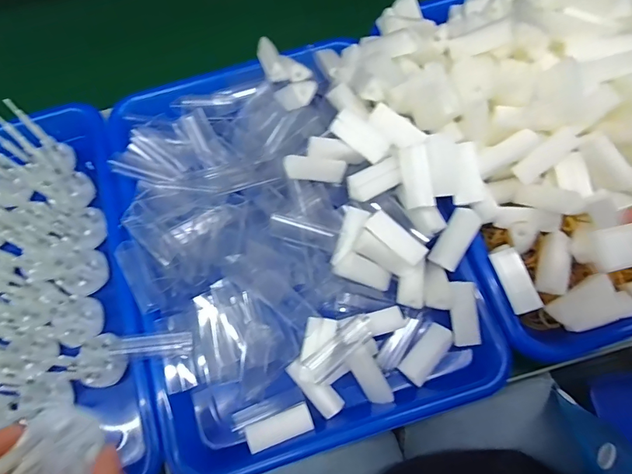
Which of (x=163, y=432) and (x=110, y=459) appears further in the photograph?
(x=163, y=432)

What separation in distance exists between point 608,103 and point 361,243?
0.201 m

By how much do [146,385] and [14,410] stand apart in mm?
103

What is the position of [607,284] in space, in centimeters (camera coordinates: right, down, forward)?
(20.6, 3.4, 29.9)

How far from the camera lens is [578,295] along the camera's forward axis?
300mm

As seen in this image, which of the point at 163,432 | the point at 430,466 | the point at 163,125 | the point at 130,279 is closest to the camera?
the point at 163,432

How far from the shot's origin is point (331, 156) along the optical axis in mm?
313

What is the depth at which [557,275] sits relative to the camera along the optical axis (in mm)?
306

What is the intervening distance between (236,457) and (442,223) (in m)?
0.223

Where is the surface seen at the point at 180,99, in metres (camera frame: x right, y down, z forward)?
(-0.121, -0.122, 0.369)

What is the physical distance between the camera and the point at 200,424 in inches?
11.53

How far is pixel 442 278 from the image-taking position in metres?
0.306

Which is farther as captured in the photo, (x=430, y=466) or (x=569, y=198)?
(x=430, y=466)

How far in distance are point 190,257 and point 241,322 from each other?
0.063 m

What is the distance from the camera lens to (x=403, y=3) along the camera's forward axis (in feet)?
1.220

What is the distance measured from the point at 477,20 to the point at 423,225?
0.174m

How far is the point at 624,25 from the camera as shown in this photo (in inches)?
12.86

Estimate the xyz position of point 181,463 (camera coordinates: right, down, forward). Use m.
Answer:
(-0.090, 0.151, 0.270)

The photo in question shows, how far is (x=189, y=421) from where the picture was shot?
290 millimetres

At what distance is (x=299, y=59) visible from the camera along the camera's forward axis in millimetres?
391

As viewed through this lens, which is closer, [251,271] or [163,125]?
[251,271]

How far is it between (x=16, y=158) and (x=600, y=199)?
0.450 metres

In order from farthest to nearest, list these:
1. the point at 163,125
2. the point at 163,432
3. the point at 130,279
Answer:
the point at 163,125
the point at 130,279
the point at 163,432
